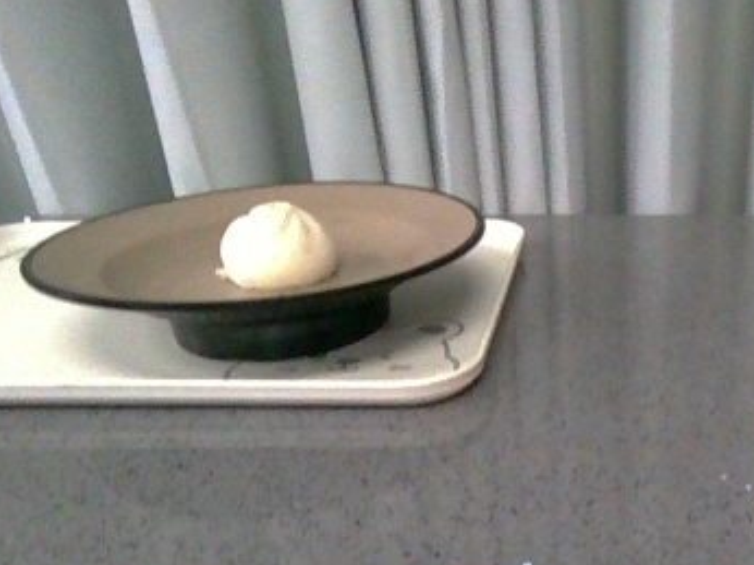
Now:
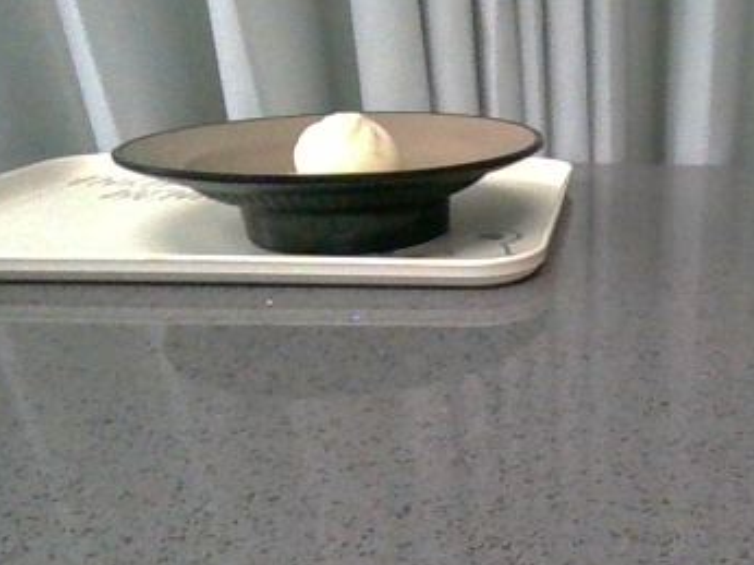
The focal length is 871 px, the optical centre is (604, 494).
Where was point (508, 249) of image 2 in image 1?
[449, 351]
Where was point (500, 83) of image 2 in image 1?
[450, 135]
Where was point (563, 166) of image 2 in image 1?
[514, 231]
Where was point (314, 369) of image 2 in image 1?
[231, 535]
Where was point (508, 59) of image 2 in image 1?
[458, 108]
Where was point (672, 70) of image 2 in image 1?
[631, 113]
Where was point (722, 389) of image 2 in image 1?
[664, 555]
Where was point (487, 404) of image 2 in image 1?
out of view
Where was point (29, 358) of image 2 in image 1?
out of view
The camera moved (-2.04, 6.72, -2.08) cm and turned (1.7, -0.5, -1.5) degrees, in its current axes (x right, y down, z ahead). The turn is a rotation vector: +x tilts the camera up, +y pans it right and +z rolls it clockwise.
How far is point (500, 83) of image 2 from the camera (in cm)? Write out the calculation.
Same point in image 1: (450, 135)
Lens distortion: small
With the camera's turn undone = (450, 135) rotated by (-1.7, 0.5, 1.5) degrees = (469, 162)
Shift in y = 162 - 83 = 79 px
Pixels from centre = 162 - 494 = -332 px
Depth = (focal length * move down - pixels from centre * move ahead) / shift = (871 * 6.72 - (-332) * (-2.08)) / 79 = (5853.12 - 690.56) / 79 = 5162.56 / 79 = 65.3 cm
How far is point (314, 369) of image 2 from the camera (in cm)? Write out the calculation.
Same point in image 1: (231, 535)
Lens distortion: small
With the camera's turn undone = (231, 535) rotated by (-1.7, 0.5, 1.5) degrees = (238, 551)
Shift in y = 551 - 369 = 182 px
Pixels from centre = 551 - 494 = 57 px
Depth = (focal length * move down - pixels from centre * move ahead) / shift = (871 * 6.72 - 57 * (-2.08)) / 182 = (5853.12 - (-118.56)) / 182 = 5971.68 / 182 = 32.8 cm
